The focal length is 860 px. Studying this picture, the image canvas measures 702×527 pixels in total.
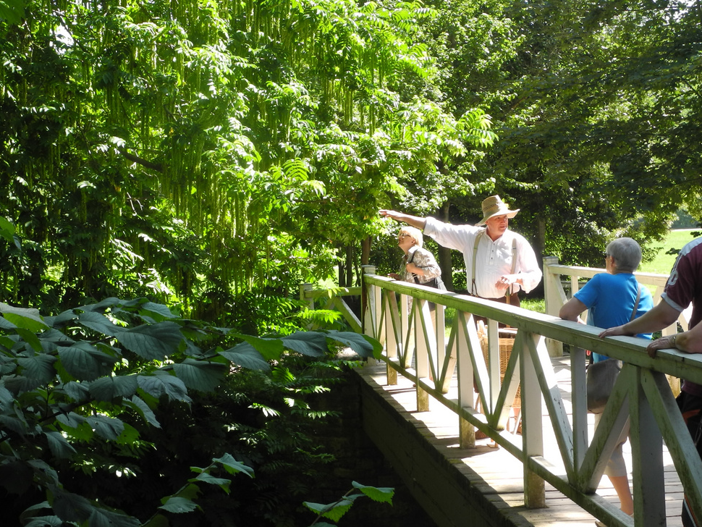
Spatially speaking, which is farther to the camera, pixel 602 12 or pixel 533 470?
pixel 602 12

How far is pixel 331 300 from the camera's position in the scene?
11364mm

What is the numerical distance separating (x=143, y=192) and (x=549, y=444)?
510cm

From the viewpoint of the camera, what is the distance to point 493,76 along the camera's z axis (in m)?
21.1

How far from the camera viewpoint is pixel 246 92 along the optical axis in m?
8.41

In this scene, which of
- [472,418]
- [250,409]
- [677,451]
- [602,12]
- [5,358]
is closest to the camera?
[5,358]

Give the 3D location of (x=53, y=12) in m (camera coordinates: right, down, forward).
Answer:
(-2.81, -2.37, 7.97)

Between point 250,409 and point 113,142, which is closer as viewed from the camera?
point 113,142

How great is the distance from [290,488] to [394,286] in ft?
9.32

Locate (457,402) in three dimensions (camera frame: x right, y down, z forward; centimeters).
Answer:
(79, 102, 640)

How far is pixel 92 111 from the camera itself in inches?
336

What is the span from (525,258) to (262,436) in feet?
13.4

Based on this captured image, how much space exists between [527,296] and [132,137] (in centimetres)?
2052

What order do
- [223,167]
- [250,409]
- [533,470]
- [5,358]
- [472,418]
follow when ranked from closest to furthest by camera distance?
[5,358]
[533,470]
[472,418]
[223,167]
[250,409]

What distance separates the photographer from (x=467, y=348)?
6.00 m

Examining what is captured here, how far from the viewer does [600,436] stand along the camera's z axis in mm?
3705

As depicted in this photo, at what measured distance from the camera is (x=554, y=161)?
1842 cm

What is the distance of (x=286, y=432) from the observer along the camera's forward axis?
32.1 feet

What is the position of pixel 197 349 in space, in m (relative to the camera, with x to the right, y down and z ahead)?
(-0.32, 0.18, 1.77)

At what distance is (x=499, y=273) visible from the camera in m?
6.74

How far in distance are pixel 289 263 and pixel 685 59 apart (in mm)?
8998

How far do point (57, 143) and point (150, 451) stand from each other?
3736mm

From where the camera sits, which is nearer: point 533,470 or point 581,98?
point 533,470
